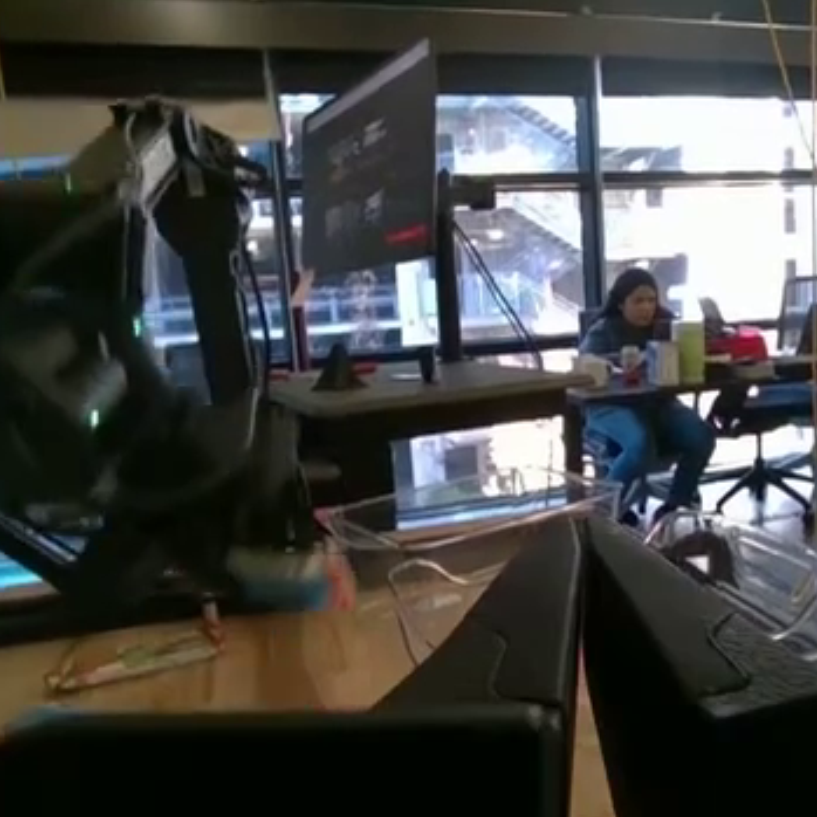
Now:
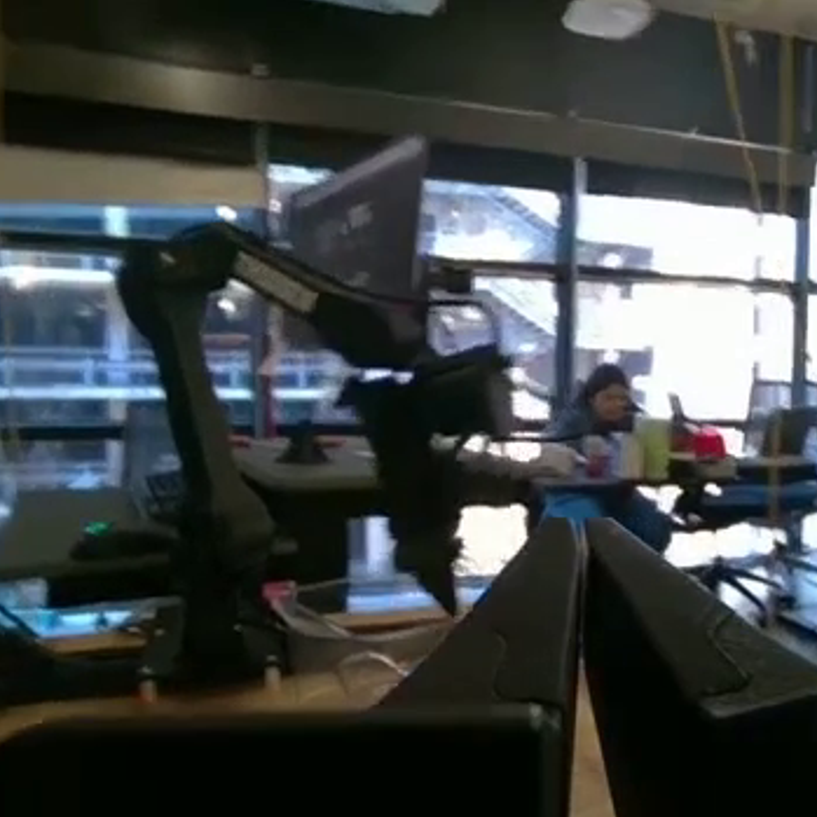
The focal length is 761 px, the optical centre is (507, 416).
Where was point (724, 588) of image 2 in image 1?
[769, 490]
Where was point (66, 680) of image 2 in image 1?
[134, 607]
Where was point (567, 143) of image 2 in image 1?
[583, 43]
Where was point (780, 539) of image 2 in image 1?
out of view
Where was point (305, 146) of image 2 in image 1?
[314, 71]
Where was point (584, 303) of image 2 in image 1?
[611, 213]
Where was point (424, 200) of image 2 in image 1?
[440, 118]
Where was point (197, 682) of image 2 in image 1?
[257, 602]
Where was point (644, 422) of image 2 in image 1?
[680, 328]
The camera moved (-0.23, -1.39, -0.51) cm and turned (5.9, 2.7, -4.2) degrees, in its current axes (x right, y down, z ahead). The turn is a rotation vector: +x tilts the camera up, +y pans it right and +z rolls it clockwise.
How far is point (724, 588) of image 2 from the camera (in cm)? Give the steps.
Same point in image 1: (769, 490)
Lens distortion: small
With the camera's turn undone = (769, 490) rotated by (-5.9, -2.7, 4.2) degrees = (725, 586)
Shift in y = 586 - 588 = -2 px, too small to triangulate
Estimated depth ≈ 361.0 cm
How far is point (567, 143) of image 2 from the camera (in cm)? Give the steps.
Same point in image 1: (583, 43)
Lens distortion: small
With the camera's turn undone = (583, 43) rotated by (-5.9, -2.7, 4.2) degrees = (567, 142)
Shift in y = 142 - 143 = -1 px, too small to triangulate
Estimated depth ≈ 369.4 cm
